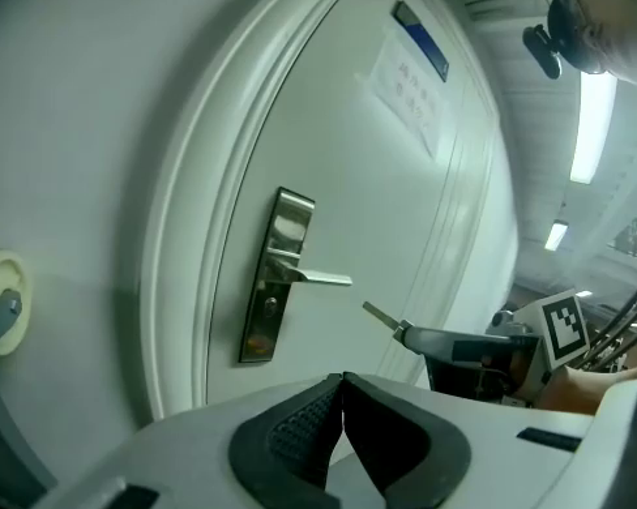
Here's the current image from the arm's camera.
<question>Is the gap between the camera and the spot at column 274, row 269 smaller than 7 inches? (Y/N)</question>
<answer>N</answer>
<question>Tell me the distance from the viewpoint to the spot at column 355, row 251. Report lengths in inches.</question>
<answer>Close to 17.3 inches.</answer>
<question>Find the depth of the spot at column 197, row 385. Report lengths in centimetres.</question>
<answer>30.2 centimetres.</answer>
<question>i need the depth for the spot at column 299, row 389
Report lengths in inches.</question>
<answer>The camera is 3.2 inches from the spot at column 299, row 389.</answer>
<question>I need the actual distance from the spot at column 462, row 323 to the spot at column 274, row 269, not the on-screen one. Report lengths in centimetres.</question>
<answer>approx 133.7 centimetres</answer>
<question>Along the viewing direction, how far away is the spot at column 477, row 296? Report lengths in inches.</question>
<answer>Around 44.4 inches.</answer>
